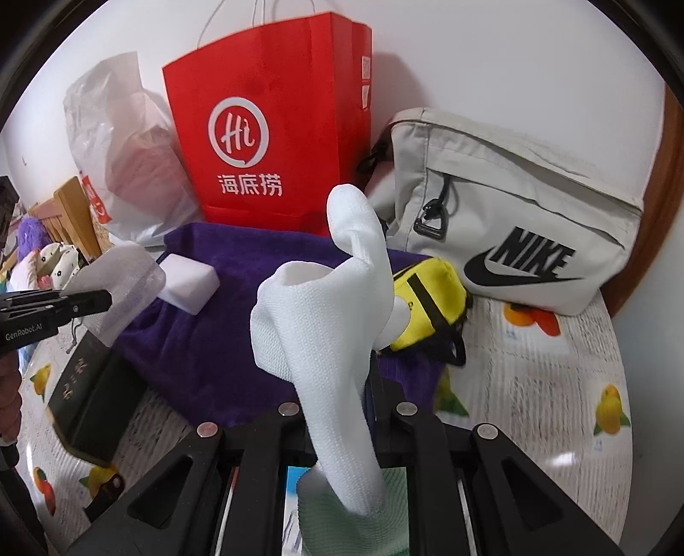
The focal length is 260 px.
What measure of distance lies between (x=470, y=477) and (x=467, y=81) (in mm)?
374

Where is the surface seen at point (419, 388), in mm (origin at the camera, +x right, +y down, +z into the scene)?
(52, 71, 178)

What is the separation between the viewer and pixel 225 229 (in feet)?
1.018

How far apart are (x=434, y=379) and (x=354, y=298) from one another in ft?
0.452

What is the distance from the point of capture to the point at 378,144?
285 millimetres

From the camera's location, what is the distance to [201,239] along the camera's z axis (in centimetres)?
32.1

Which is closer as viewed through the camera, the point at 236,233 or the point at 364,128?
the point at 364,128

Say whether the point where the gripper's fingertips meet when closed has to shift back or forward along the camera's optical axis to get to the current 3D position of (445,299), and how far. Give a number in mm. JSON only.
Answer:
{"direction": "forward", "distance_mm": 69}

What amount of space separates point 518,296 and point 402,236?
146mm

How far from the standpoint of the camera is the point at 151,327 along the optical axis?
237mm

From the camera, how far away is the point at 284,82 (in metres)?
0.179

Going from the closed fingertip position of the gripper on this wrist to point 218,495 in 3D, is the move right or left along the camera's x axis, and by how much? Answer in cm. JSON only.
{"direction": "left", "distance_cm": 3.6}

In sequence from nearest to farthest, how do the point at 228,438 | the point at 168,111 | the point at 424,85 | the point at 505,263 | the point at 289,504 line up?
1. the point at 228,438
2. the point at 289,504
3. the point at 505,263
4. the point at 424,85
5. the point at 168,111

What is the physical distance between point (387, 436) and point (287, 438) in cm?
3.1

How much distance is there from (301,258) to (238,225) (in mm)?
112

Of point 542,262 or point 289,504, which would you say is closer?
point 289,504

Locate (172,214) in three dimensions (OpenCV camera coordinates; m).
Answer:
(-0.264, -0.116, 0.323)

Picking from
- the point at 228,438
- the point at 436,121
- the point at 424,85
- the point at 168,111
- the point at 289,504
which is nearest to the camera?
the point at 228,438

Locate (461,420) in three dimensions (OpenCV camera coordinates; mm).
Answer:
(96, 109, 187)

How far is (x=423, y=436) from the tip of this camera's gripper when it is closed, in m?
0.067

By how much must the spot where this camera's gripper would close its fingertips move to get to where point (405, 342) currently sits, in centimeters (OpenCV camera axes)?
(4.3, 0.3, 6.7)

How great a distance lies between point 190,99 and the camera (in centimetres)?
20.2

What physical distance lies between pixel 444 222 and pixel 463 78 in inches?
8.04

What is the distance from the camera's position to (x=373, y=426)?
7.8 cm

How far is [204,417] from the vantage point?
0.511 ft

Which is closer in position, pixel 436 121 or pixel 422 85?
pixel 436 121

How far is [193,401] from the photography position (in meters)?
0.161
